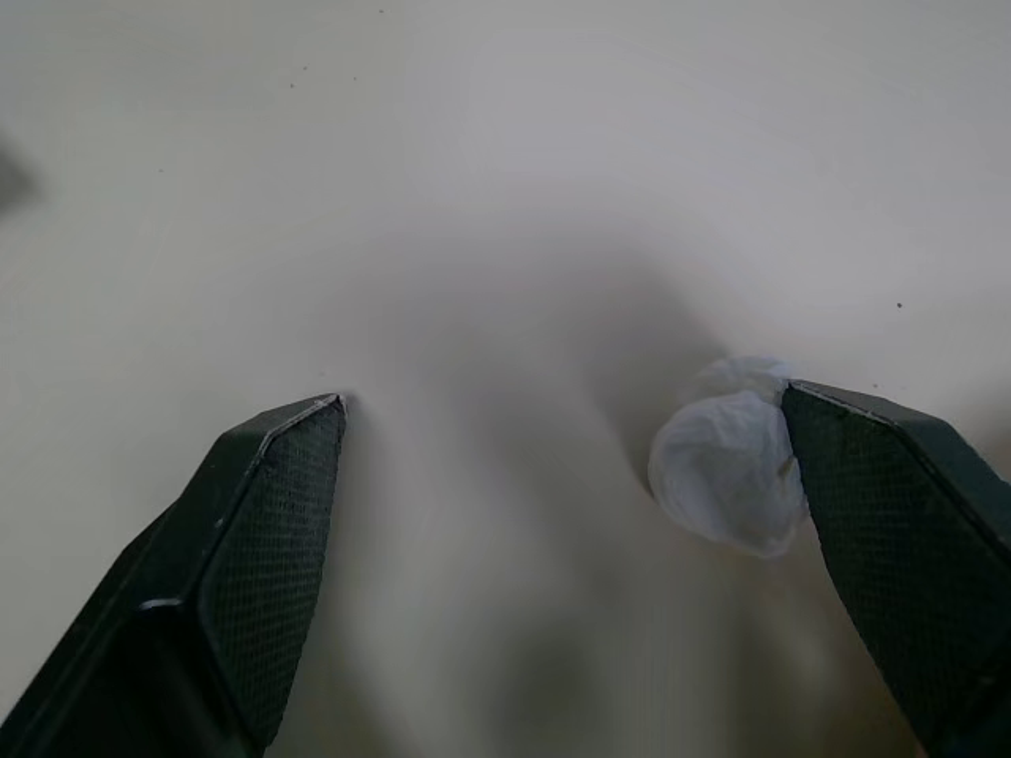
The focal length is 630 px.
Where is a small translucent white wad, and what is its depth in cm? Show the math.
Location: (732, 469)
Endpoints: (710, 365), (733, 546)
Size in the image = √((733 − 710)² + (546 − 365)²) = 182 px
Physical size ≈ 3.1 cm
Depth = focal length × physical size / size in the image = 630 × 3.1 / 182 = 10.7 cm
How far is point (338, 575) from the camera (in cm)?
9.2
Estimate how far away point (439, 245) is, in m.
0.121
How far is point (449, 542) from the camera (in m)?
0.096
